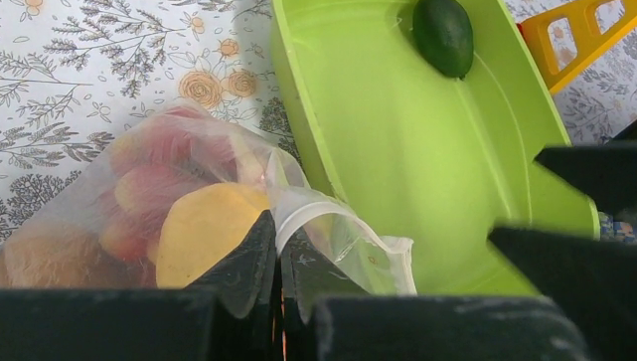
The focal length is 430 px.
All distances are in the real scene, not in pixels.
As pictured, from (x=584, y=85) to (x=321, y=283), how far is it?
0.684 m

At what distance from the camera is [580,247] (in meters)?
0.181

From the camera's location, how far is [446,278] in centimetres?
44.1

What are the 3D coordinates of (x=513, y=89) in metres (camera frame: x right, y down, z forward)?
(0.213, -0.101, 0.483)

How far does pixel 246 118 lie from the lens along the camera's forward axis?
39.3 cm

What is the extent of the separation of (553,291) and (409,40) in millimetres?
377

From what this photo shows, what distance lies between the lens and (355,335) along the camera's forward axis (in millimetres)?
32

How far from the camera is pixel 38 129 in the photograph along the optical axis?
0.314 meters

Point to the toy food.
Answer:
(205,227)

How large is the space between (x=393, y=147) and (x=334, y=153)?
0.232 feet

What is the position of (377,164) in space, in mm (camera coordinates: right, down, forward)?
(58, -16, 441)

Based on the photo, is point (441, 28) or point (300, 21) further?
point (441, 28)

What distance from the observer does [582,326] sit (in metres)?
0.185

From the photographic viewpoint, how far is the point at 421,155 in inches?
18.44

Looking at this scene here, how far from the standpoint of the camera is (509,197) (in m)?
0.500

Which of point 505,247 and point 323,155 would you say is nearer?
point 505,247

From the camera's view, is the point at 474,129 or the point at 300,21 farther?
the point at 474,129

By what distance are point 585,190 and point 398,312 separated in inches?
10.76
